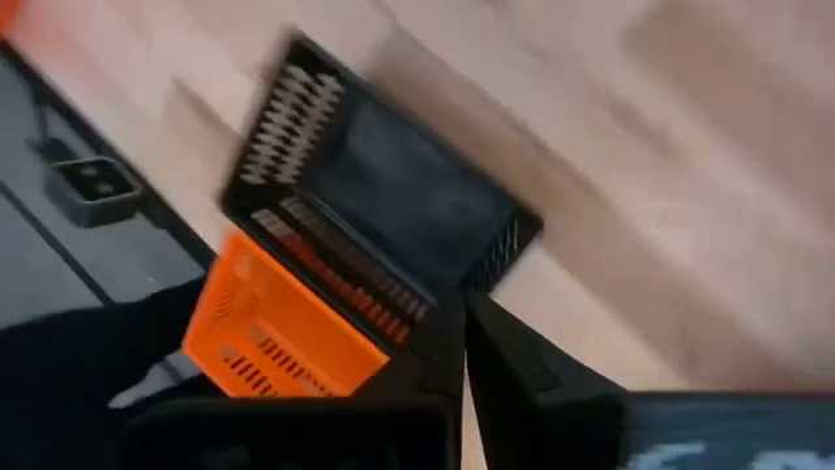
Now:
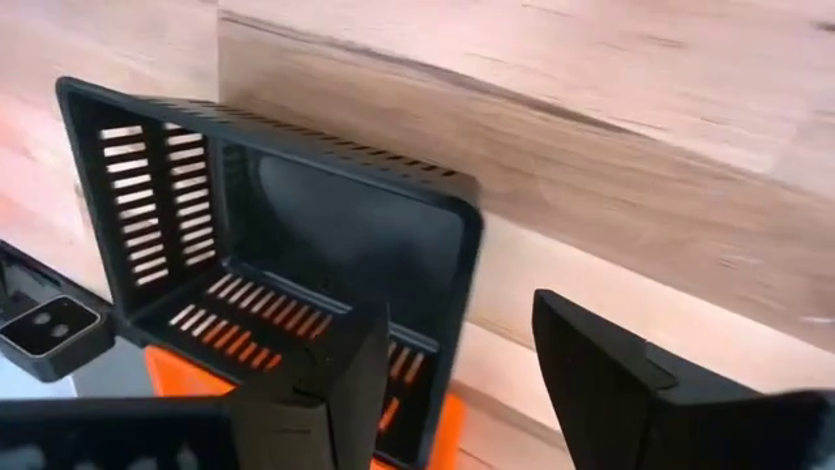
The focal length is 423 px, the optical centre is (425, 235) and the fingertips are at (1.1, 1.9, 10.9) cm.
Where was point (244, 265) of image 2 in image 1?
[311, 195]
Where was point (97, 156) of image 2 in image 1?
[274, 81]
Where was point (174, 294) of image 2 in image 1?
[261, 197]
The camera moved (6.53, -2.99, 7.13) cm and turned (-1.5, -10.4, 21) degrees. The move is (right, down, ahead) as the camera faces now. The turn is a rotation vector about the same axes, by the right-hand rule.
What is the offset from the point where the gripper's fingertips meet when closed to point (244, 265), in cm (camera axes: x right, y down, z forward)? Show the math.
Same point in image 1: (311, 195)
Lens distortion: small
With the camera's turn undone = (311, 195) rotated by (1.5, 10.4, -21) degrees = (380, 214)
Parallax in x = 380 - 244 = 136 px
Pixels from centre = 380 - 425 = -45 px
Depth = (focal length · move right - pixels from centre · move ahead) / parallax = (423 · 6.53 - (-45) · 7.13) / 136 = (2762.19 - (-320.85)) / 136 = 3083.04 / 136 = 22.7 cm
Right of the camera = (x - centre x) · depth / focal length = (244 - 425) · 22.7 / 423 = -9.7 cm
Down from the camera = (y - centre y) · depth / focal length = (265 - 235) · 22.7 / 423 = 1.6 cm
Offset = (right, down, depth) - fingertips = (-9.7, 1.6, 22.7) - (1.1, 1.9, 10.9) = (-10.8, -0.3, 11.8) cm
Is that point where the fingertips would close? no
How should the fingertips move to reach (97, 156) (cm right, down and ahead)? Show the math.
Same point in image 1: (274, 81)
Lens distortion: small
With the camera's turn undone = (274, 81) rotated by (1.5, 10.4, -21) degrees = (310, 126)
Parallax in x = 310 - 97 = 213 px
Pixels from centre = 310 - 425 = -115 px
Depth = (focal length · move right - pixels from centre · move ahead) / parallax = (423 · 6.53 - (-115) · 7.13) / 213 = (2762.19 - (-819.95)) / 213 = 3582.14 / 213 = 16.8 cm
Right of the camera ≈ -13.2 cm
Down from the camera ≈ -3.2 cm
Offset = (right, down, depth) - fingertips = (-13.2, -3.2, 16.8) - (1.1, 1.9, 10.9) = (-14.3, -5.1, 5.9) cm
Is that point where the fingertips would close? no
